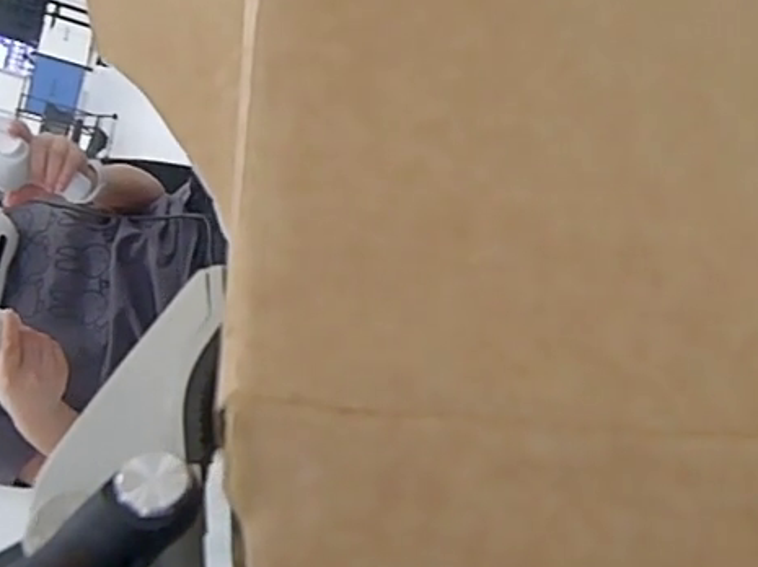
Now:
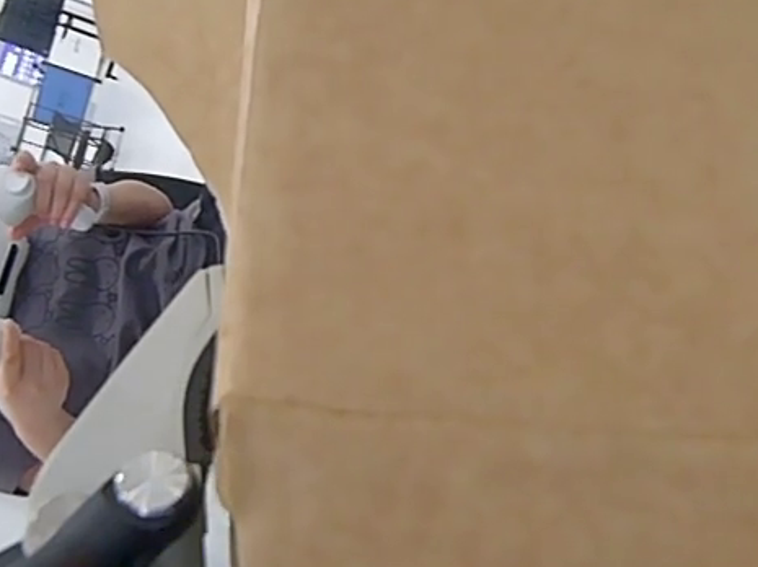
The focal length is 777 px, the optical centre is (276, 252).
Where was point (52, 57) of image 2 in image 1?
[42, 47]
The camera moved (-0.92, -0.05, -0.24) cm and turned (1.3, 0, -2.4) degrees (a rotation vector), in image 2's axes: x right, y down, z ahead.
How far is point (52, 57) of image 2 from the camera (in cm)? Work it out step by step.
Same point in image 1: (42, 47)
Lens distortion: small
With the camera's turn undone = (42, 47) rotated by (-1.3, 0, 2.4) degrees = (52, 56)
Disparity in y = 56 - 57 = -1 px, too small to triangulate
Depth ≈ 551.0 cm
